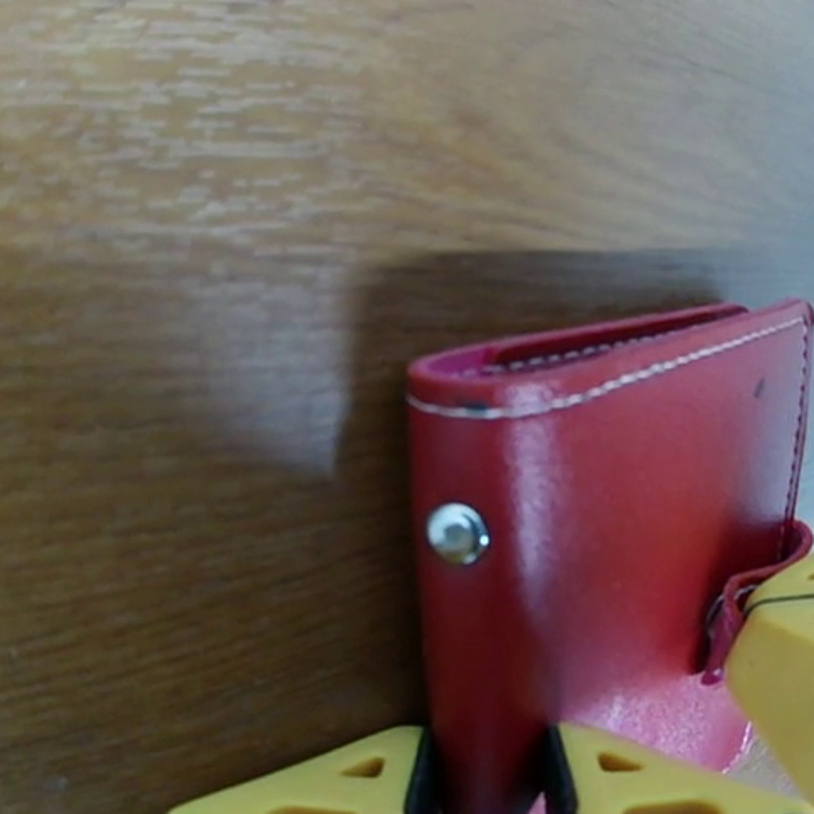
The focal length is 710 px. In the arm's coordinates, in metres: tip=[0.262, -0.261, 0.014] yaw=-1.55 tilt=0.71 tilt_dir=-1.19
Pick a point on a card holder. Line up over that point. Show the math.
Card holder: at (613, 537)
Spot straight below the gripper: (481, 711)
Offset right in the picture ≈ 0.008 m
Offset up in the picture ≈ 0.033 m
Picture right, in the arm's axes = (cos(yaw), sin(yaw)) = (cos(-1.55), sin(-1.55)) = (0.021, -1.000)
Picture up, in the arm's axes = (-sin(yaw), cos(yaw)) = (1.000, 0.021)
Move = offset right * picture right + offset up * picture up = 0.008 * (0.021, -1.000) + 0.033 * (1.000, 0.021) = (0.033, -0.007) m
New position = tip + move = (0.262, -0.261) + (0.033, -0.007) = (0.295, -0.268) m
Distance to move = sqrt(0.033^2 + (-0.007)^2) = 0.034 m
Already lined up (within 0.02 m)? 0.034 >= 0.02, so no
